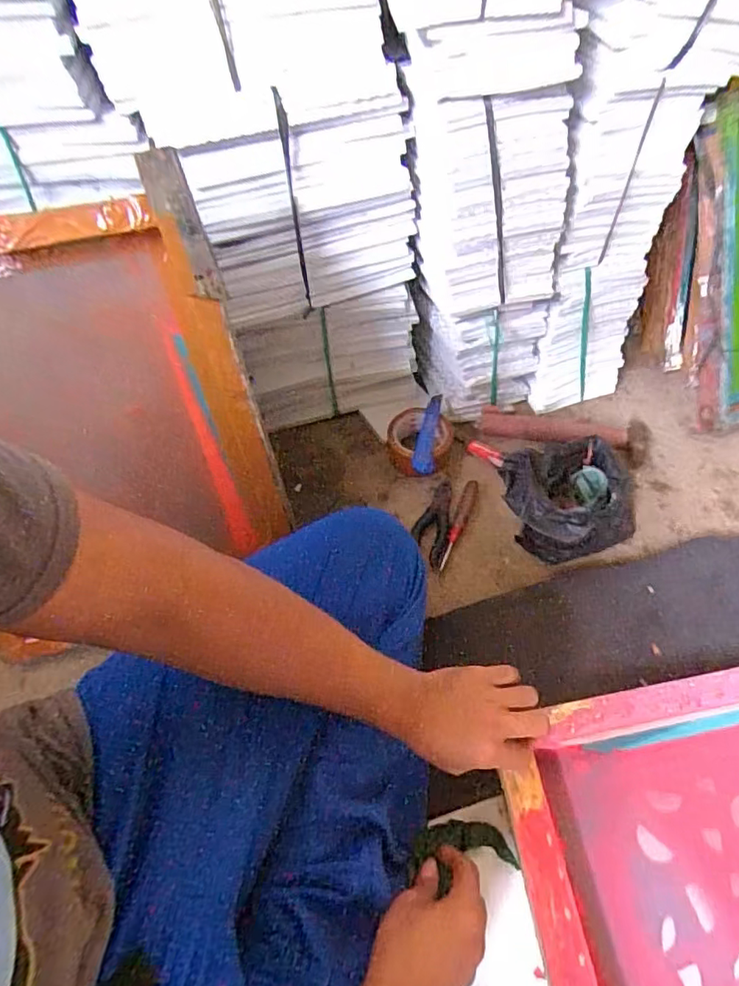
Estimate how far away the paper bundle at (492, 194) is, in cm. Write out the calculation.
Edges: (493, 97), (492, 308)
True size ≈ 26.5 cm
Size in pixels = √((493 − 492)² + (308 − 97)²) = 211 px
Focal length ≈ 550 px
Depth = focal length × true size / size in pixels = 550 × 26.5 / 211 = 69.1 cm
